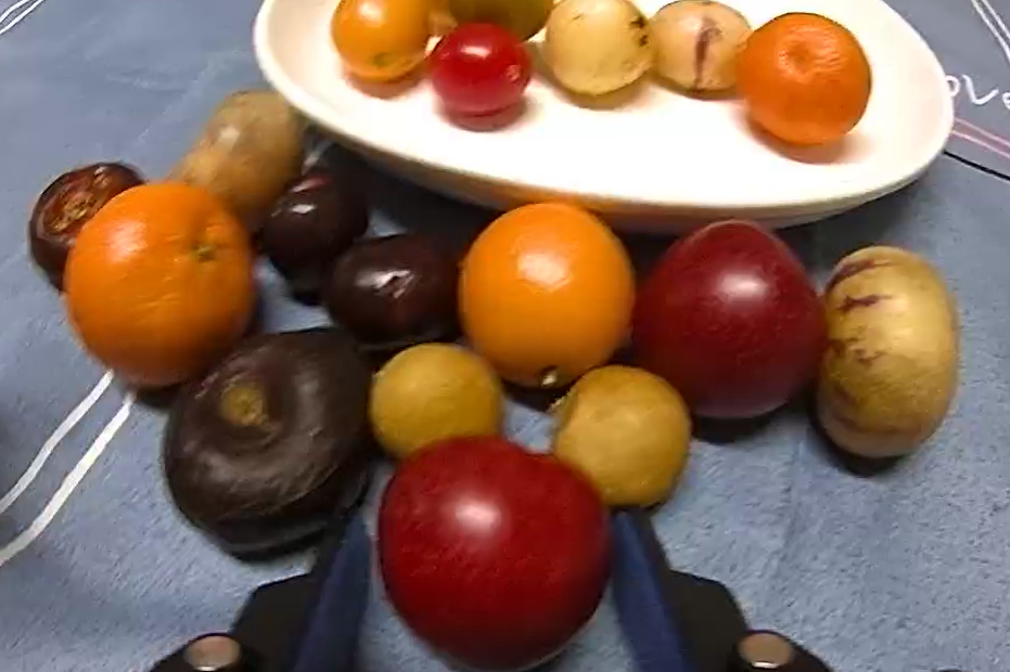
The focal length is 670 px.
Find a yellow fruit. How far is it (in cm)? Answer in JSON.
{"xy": [432, 395], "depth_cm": 12.1}
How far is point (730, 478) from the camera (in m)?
0.133
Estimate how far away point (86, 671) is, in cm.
10.3
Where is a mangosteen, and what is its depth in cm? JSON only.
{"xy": [269, 449], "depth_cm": 11.7}
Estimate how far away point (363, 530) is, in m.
0.118
